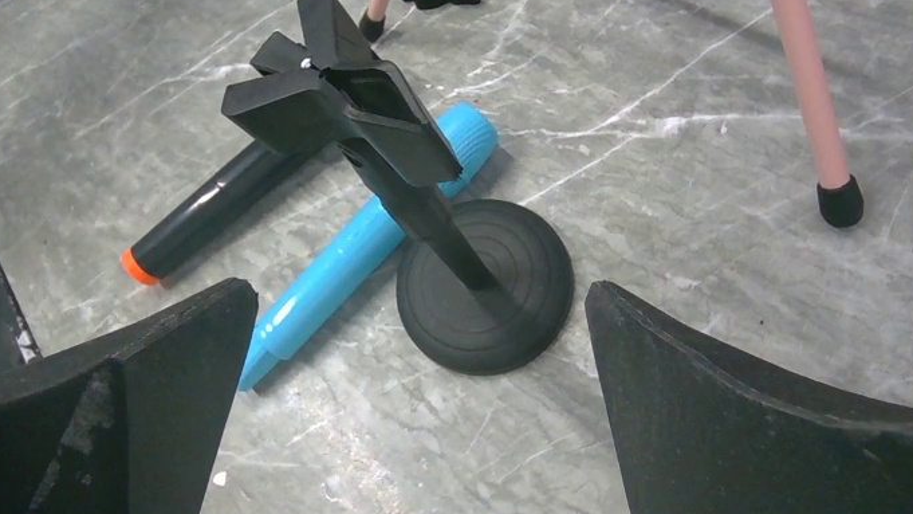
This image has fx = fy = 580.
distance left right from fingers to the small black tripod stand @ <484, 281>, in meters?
Right: 0.03 m.

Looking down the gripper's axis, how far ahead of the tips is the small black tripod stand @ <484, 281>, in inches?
Around 4 in.

